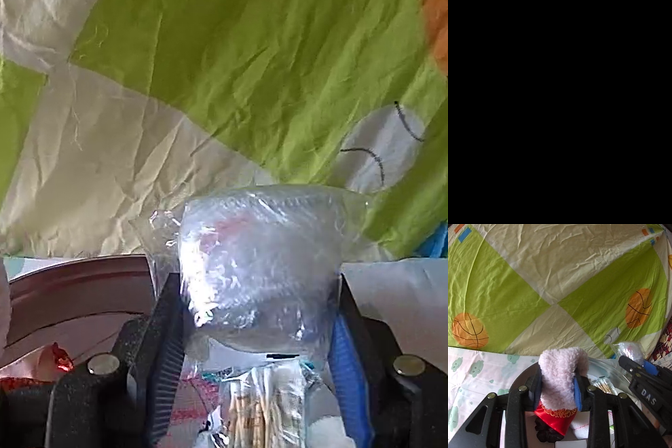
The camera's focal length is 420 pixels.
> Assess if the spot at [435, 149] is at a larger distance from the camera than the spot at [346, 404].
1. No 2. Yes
2. Yes
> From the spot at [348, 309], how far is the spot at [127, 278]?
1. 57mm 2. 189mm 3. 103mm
2. 189mm
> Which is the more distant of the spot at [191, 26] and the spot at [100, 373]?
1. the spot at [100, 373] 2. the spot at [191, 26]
2. the spot at [191, 26]
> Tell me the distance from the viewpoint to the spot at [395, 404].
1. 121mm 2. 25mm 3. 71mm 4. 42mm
3. 71mm
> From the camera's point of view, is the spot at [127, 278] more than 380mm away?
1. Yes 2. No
2. No
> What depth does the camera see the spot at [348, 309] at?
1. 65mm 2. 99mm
2. 99mm
